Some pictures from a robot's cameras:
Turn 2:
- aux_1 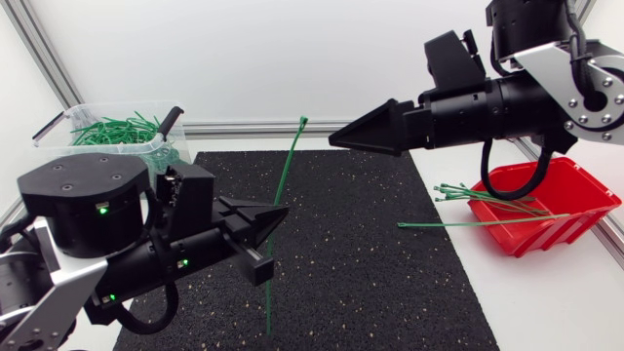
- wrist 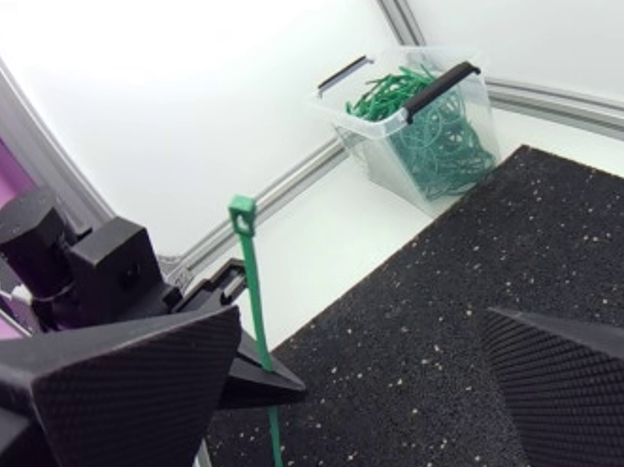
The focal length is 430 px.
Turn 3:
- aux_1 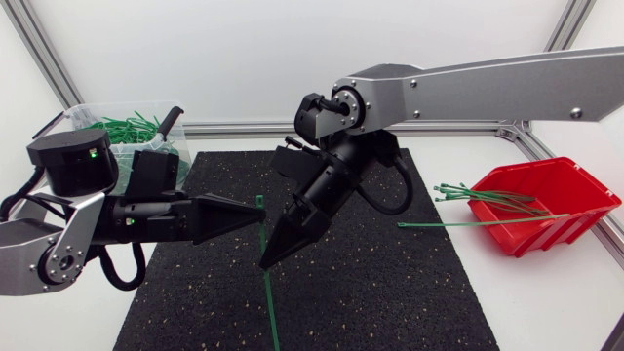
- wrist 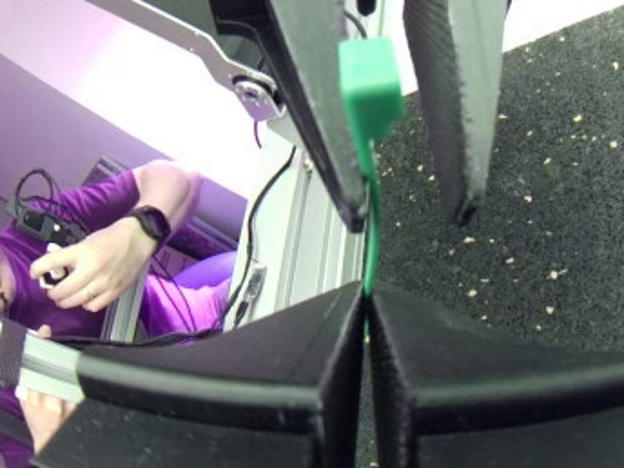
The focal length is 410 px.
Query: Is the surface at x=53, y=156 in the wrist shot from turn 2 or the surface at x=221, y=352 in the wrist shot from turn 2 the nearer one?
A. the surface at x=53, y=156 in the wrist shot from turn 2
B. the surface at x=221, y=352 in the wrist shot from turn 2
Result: B. the surface at x=221, y=352 in the wrist shot from turn 2
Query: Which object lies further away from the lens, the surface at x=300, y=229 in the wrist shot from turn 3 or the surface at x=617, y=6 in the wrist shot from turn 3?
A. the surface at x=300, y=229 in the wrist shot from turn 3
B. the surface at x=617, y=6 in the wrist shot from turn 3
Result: A. the surface at x=300, y=229 in the wrist shot from turn 3
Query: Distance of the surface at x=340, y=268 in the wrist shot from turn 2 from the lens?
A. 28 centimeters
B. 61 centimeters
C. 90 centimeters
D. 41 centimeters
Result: B. 61 centimeters
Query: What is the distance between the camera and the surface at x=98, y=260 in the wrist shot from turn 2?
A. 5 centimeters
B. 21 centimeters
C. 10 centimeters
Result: B. 21 centimeters
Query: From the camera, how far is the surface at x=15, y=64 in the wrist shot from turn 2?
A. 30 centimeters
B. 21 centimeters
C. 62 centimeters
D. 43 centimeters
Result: C. 62 centimeters
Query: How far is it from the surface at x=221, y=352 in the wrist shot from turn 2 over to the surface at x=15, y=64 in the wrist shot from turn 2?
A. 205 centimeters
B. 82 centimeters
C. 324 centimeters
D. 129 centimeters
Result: B. 82 centimeters
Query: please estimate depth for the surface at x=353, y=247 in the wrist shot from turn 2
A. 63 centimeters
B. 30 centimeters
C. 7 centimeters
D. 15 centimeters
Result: A. 63 centimeters
